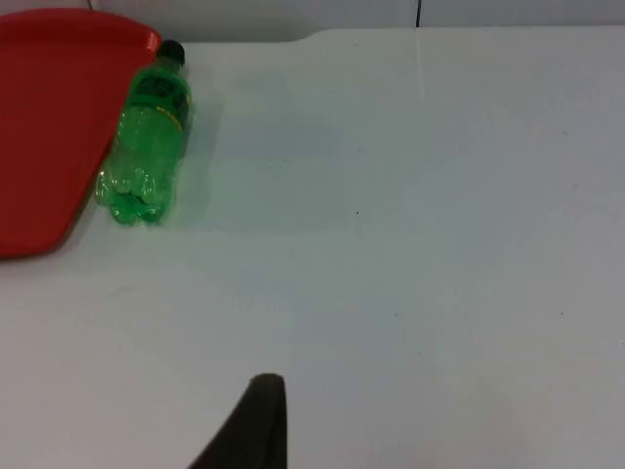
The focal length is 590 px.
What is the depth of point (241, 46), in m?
0.721
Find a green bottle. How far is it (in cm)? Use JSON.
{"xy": [138, 173], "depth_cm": 50.9}
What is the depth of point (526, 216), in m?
0.526
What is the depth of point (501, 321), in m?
0.456
